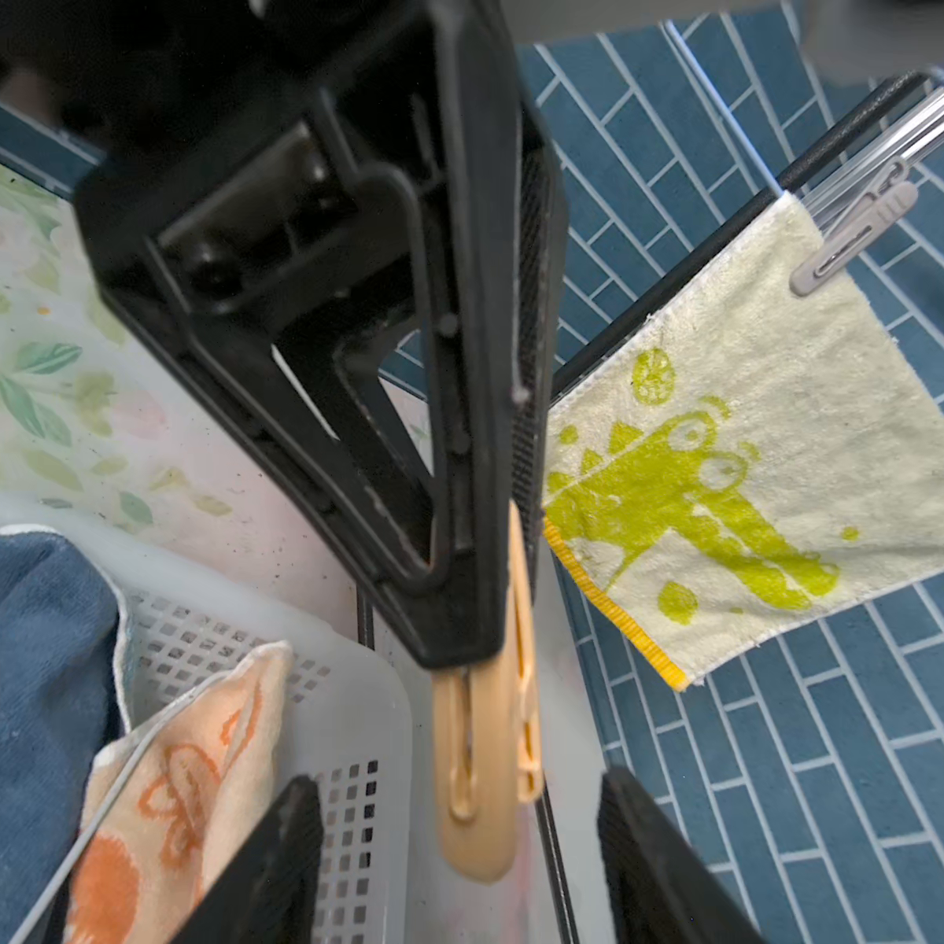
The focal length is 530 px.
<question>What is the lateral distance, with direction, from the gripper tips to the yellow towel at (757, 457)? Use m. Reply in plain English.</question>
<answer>Centering the tool tip on the yellow towel at (757, 457) calls for a sideways translation of 0.189 meters right.</answer>
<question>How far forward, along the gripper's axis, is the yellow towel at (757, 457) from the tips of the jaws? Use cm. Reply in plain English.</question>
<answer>Only counting the approach direction, the yellow towel at (757, 457) is forward of the fingertip plane by 24.1 centimeters.</answer>
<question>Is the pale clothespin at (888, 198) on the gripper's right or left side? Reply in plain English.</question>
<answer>For alignment with the pale clothespin at (888, 198), the direction of travel is right.</answer>
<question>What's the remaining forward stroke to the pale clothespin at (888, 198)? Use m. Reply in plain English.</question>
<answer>Projected onto the approach axis, the distance from the fingertips to the pale clothespin at (888, 198) comes to 0.228 meters.</answer>
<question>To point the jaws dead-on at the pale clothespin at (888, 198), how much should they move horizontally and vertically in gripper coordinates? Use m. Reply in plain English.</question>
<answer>The in-plane displacement from the gripper axis to the pale clothespin at (888, 198) amounts to 0.212 meters right and 0.091 meters up.</answer>
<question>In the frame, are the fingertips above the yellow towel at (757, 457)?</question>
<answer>No.</answer>
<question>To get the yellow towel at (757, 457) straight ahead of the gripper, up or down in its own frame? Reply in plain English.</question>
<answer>In the gripper's frame, pointing straight at the yellow towel at (757, 457) requires the gripper to move down.</answer>
